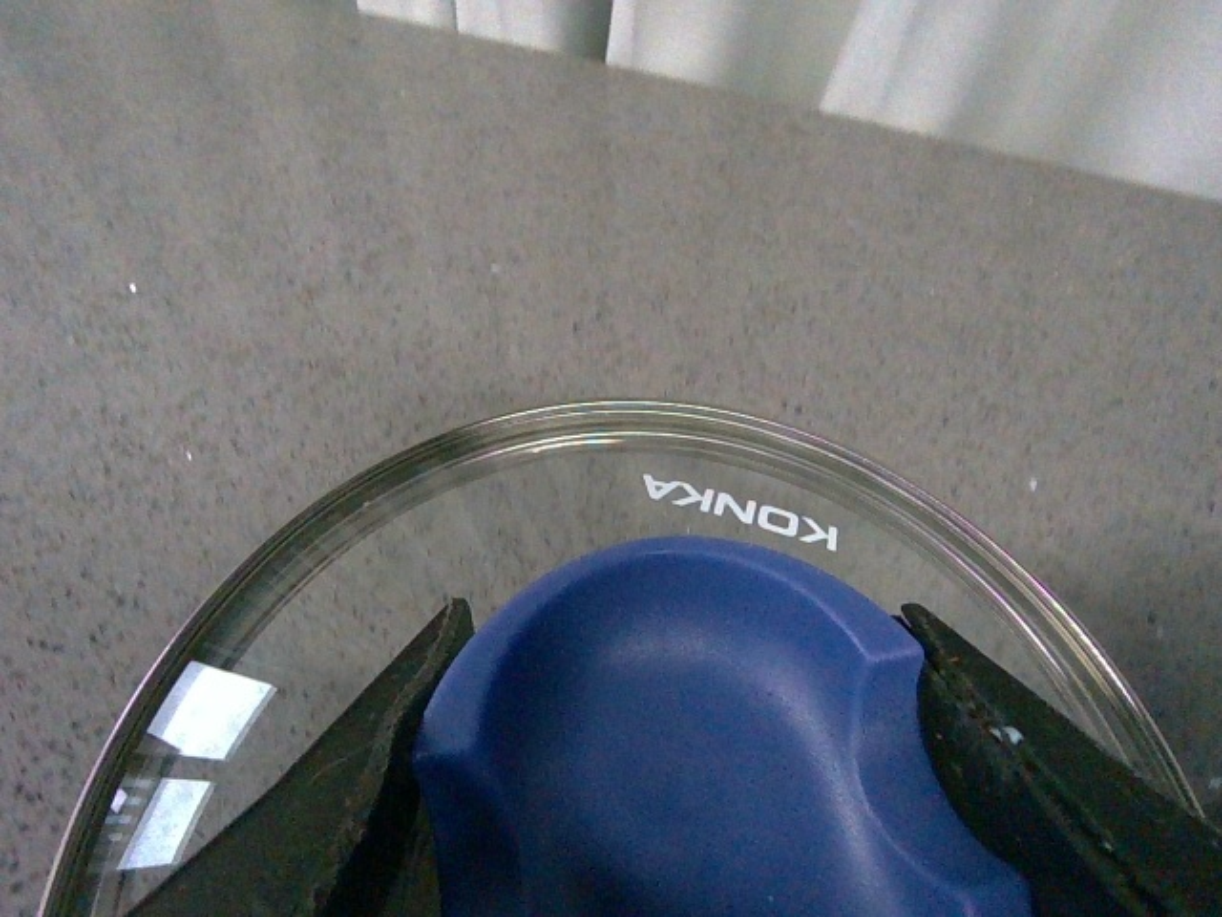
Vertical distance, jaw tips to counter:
11.2 cm.
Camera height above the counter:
20.5 cm.
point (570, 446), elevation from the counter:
8.7 cm.
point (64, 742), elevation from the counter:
0.0 cm.
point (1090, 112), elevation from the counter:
2.4 cm.
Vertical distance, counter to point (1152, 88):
4.2 cm.
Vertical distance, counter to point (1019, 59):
4.2 cm.
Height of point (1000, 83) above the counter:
3.0 cm.
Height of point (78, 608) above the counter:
0.0 cm.
